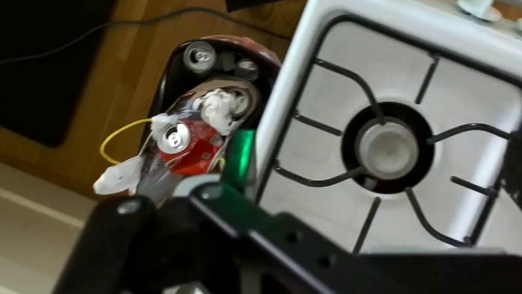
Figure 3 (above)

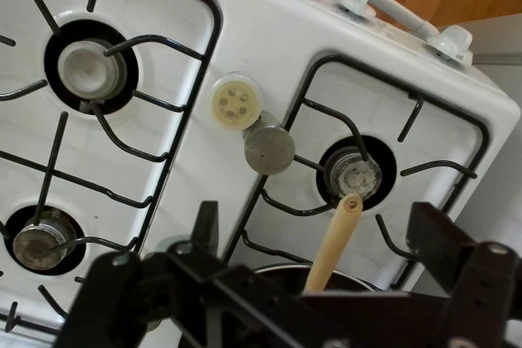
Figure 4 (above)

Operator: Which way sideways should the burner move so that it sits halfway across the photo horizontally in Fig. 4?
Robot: right
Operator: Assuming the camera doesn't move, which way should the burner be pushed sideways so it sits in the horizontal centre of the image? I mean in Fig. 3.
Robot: left
